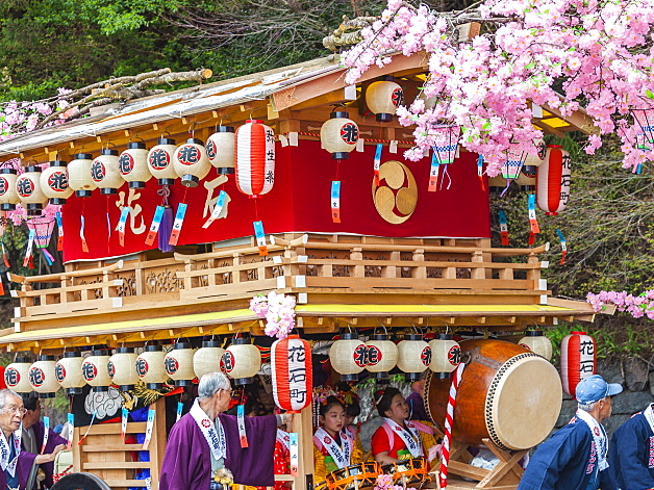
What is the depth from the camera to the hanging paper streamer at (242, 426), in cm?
867.2
